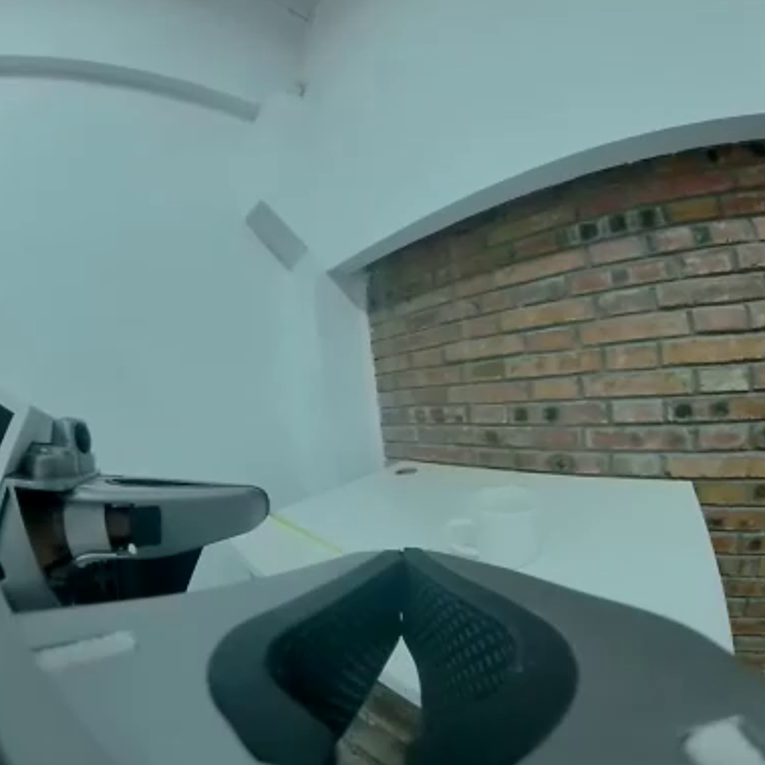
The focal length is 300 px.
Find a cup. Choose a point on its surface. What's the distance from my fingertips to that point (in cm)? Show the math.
Where the fingertips would meet: at (388, 553), depth ≈ 10.7 cm
Cup: at (498, 530), depth ≈ 37.3 cm
Forward = object depth − fingertip depth = 37.3 − 10.7 = 26.6 cm
Right of the fingertips ≈ 12.5 cm
Down from the fingertips ≈ 10.4 cm
Straight-line distance = √(forward² + right² + down²) = √(26.6² + 12.5² + 10.4²) = 31.2 cm
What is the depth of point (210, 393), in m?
0.805
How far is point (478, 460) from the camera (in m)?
0.842
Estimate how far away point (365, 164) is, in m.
0.765
